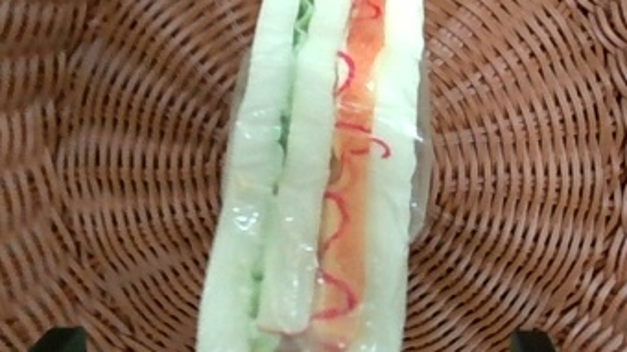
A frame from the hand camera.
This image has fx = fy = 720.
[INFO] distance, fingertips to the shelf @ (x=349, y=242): Shelf not found
[INFO] lateral gap from the jaws to the basket @ (x=94, y=30): 8.6 cm left
